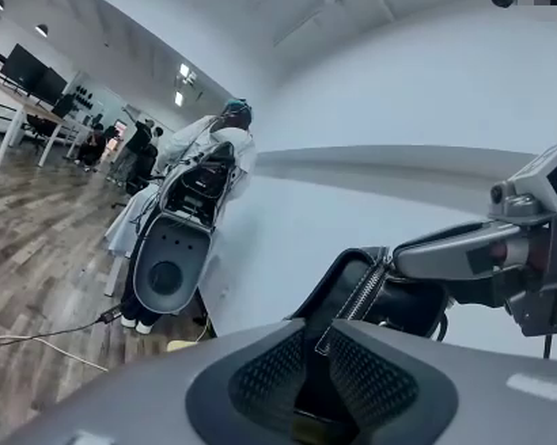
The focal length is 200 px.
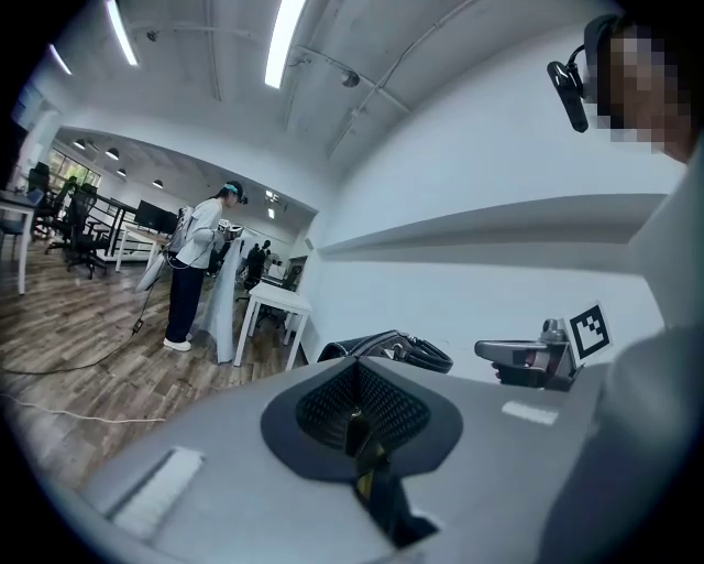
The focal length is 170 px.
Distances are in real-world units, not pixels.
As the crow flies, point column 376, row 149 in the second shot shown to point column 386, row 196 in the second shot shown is 123 cm.
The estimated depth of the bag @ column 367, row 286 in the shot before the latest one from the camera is 16 cm.
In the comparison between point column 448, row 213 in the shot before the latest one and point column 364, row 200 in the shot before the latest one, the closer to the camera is point column 448, row 213 in the shot before the latest one.
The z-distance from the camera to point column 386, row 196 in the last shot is 119 cm.
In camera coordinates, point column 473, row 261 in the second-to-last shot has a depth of 11 cm.
